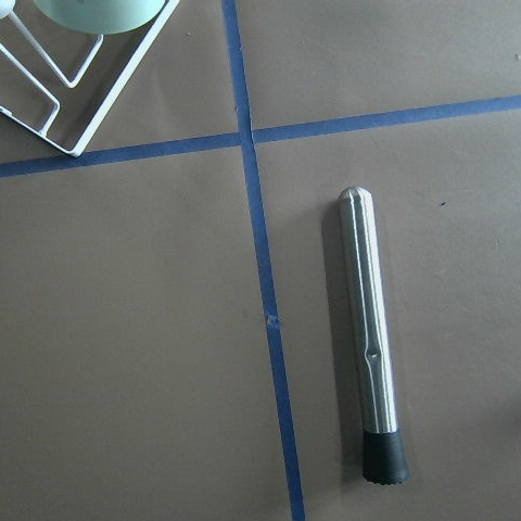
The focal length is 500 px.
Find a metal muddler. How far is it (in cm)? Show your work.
Pixel: (384, 455)
Edge pixels: (348, 189), (387, 483)
Apparent size = √((387 - 348)² + (483 - 189)²) = 297 px
Real size ≈ 20.8 cm
Depth = focal length × real size / apparent size = 500 × 20.8 / 297 = 35.0 cm
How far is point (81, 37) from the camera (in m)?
0.357
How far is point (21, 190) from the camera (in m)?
0.360
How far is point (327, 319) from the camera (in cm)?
36.9
